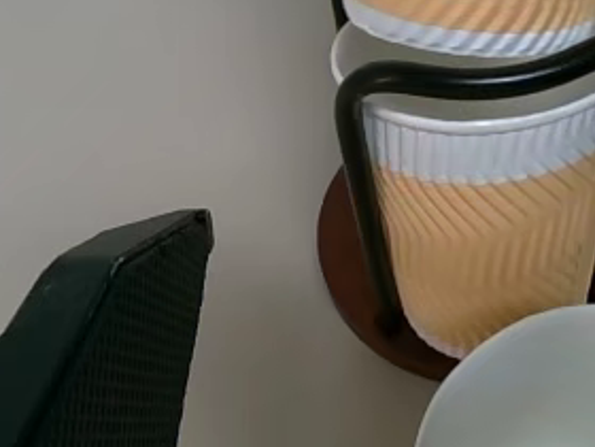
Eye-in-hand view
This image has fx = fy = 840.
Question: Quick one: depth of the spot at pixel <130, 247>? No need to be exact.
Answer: 84 mm

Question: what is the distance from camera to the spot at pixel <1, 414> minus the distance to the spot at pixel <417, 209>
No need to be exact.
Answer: -125 mm

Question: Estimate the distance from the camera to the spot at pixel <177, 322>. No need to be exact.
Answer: 94 mm

